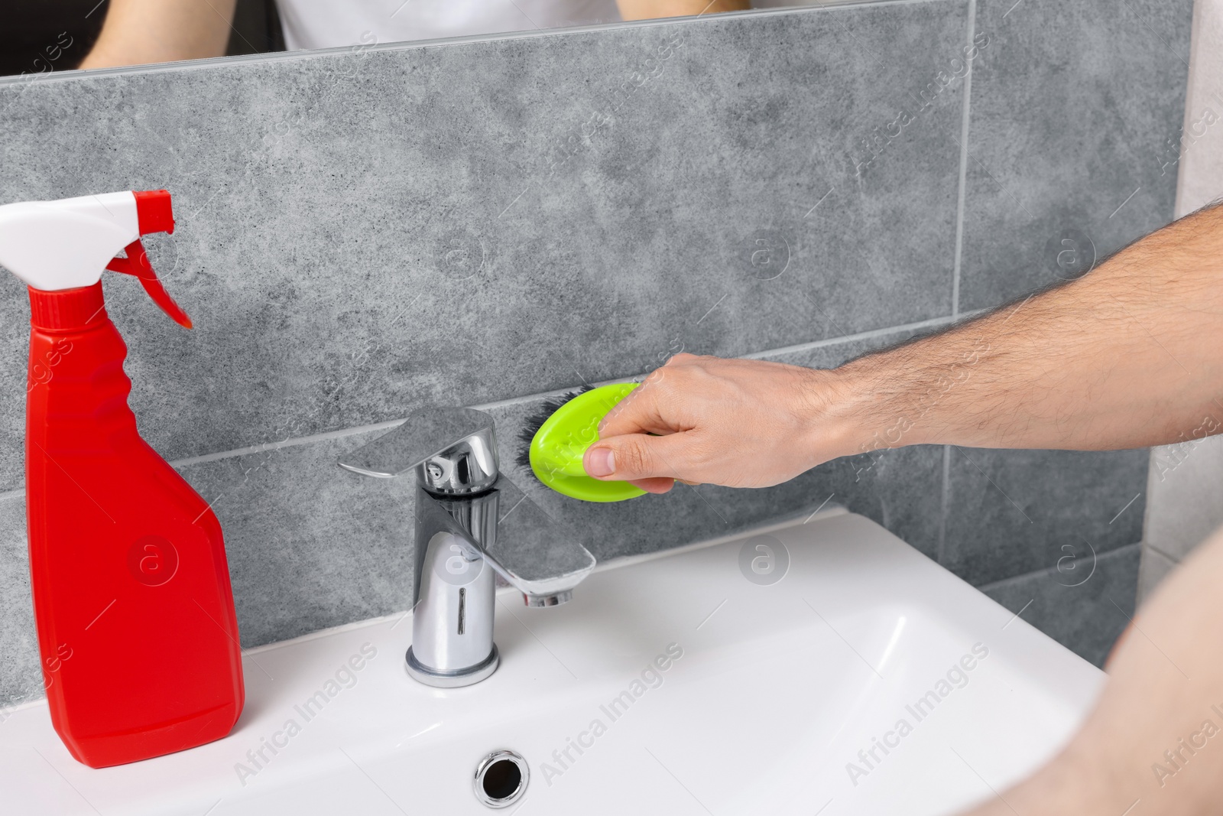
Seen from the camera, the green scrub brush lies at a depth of eighty centimetres.
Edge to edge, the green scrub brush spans six centimetres.
